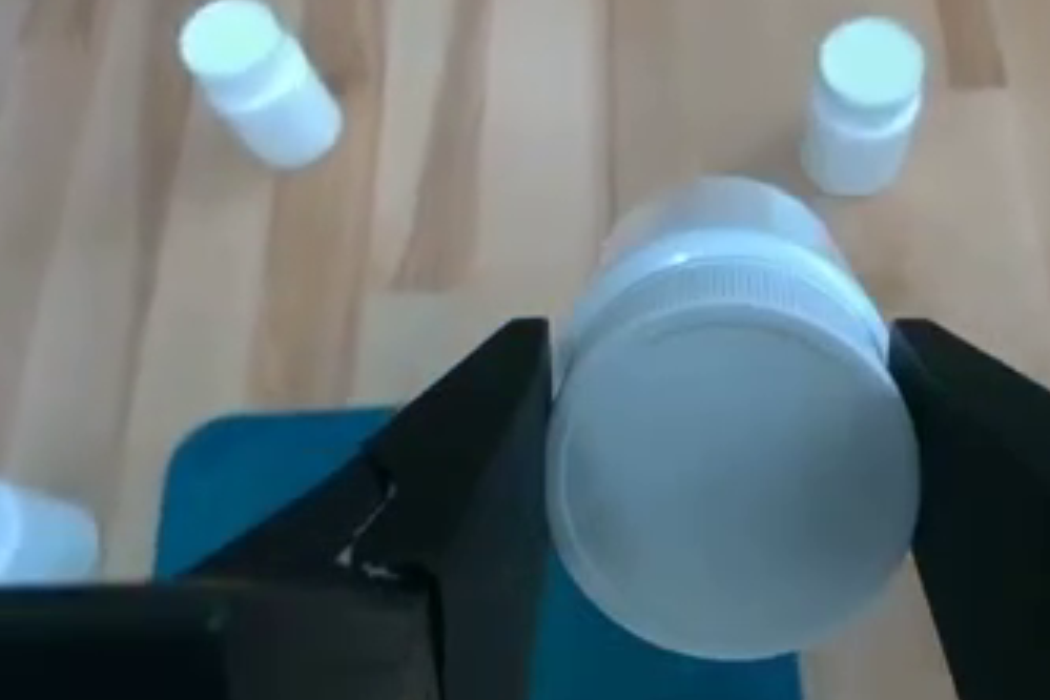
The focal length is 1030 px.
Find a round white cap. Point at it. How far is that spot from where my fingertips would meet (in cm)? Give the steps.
Where the fingertips would meet: pixel (743, 380), depth ≈ 10.9 cm
Round white cap: pixel (729, 477), depth ≈ 9.6 cm
Forward = object depth - fingertip depth = 9.6 - 10.9 = -1.3 cm
Right of the fingertips ≈ -0.3 cm
Down from the fingertips ≈ 0.7 cm
Total distance = sqrt(forward^2 + right^2 + down^2) = sqrt((-1.3)^2 + (-0.3)^2 + 0.7^2) = 1.5 cm
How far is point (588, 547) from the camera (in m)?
0.097
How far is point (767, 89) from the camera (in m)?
0.438
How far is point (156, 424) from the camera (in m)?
0.390
